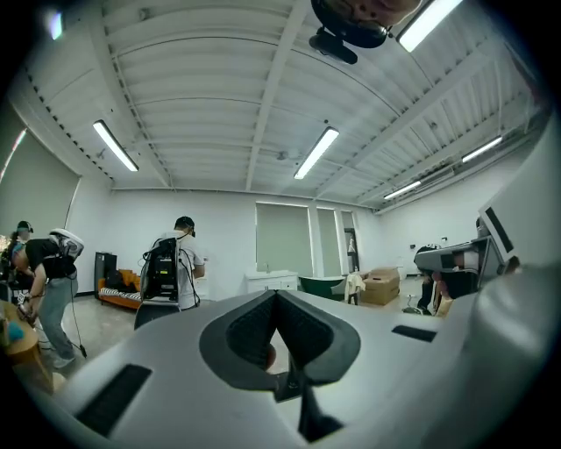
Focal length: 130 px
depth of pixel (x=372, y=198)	3.77 m.
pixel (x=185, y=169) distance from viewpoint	2.27 m.
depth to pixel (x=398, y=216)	3.62 m.
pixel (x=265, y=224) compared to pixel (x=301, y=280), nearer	Pixel (x=301, y=280).
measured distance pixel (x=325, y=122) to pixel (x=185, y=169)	2.68 m.
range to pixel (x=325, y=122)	1.51 m.
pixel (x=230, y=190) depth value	2.87 m.
